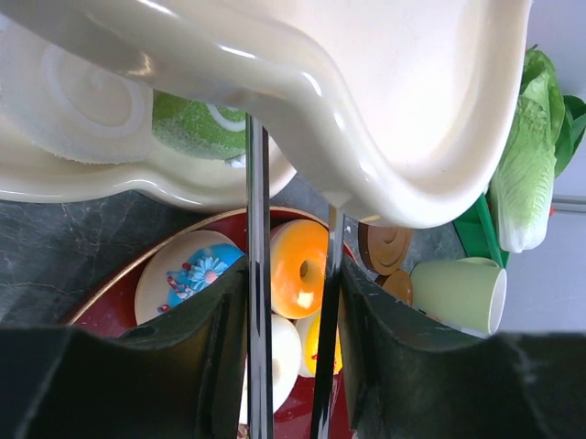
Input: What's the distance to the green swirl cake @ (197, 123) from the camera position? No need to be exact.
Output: ~16 cm
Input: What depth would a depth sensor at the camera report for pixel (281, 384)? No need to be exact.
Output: ~24 cm
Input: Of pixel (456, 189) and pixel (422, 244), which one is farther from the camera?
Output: pixel (422, 244)
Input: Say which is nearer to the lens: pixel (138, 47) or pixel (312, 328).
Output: pixel (138, 47)
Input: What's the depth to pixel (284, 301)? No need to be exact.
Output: ~23 cm
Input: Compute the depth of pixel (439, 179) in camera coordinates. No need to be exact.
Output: ~11 cm
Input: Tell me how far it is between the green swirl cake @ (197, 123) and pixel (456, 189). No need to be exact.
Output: ~11 cm
